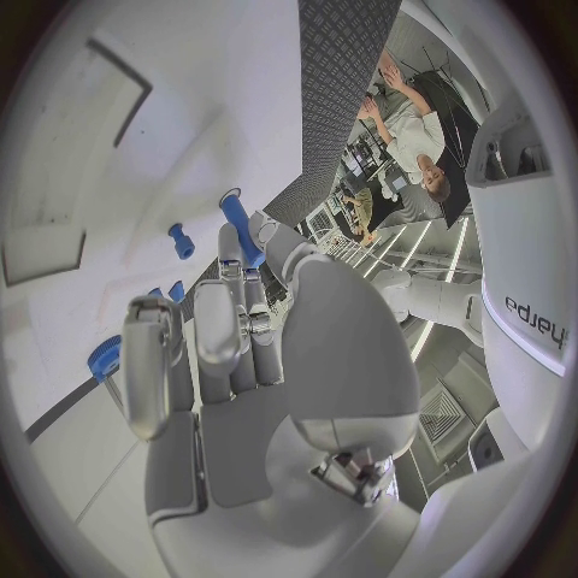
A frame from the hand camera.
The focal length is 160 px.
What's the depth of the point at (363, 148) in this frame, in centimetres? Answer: 203.2 centimeters
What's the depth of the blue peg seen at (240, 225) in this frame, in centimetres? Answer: 12.0 centimeters
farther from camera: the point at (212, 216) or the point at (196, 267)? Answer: the point at (196, 267)
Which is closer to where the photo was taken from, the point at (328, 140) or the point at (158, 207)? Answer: the point at (158, 207)
